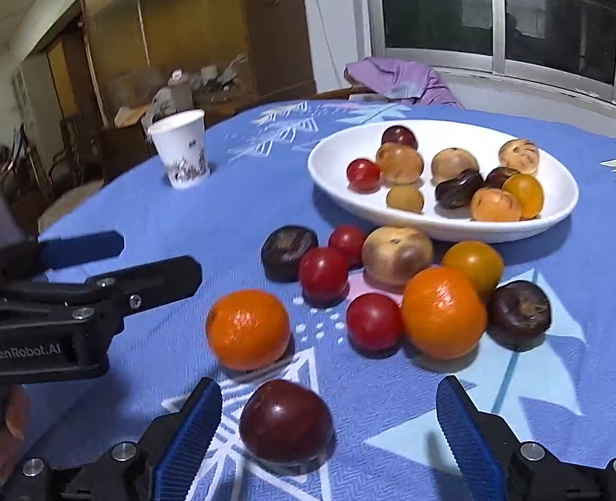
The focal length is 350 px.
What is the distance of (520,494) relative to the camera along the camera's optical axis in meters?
0.053

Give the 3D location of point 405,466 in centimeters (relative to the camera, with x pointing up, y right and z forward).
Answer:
(-9.3, 4.2, 12.5)

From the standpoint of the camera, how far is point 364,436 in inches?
5.57

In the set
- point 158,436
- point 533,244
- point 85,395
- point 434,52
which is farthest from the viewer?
point 434,52

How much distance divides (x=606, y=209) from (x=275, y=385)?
0.372 meters

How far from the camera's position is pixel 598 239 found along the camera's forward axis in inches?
9.12

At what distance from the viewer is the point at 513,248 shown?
23.5 centimetres

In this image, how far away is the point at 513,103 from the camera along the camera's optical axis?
1124 millimetres

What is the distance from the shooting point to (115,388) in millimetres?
179

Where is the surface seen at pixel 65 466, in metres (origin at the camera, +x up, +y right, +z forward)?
(-0.116, -0.143, 0.133)

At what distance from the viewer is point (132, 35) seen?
138.6 cm

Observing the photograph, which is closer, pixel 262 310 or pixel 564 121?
pixel 262 310

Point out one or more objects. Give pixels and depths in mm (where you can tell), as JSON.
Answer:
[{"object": "dark red plum", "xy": [287, 421], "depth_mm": 120}, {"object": "paper cup", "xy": [182, 147], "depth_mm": 384}, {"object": "white oval plate", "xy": [329, 171]}]

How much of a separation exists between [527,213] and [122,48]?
202.3 cm

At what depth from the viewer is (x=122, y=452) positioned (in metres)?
0.068

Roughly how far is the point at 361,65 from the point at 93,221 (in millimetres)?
1079

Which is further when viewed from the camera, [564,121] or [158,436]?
[564,121]

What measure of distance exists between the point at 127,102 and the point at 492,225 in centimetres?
206.9
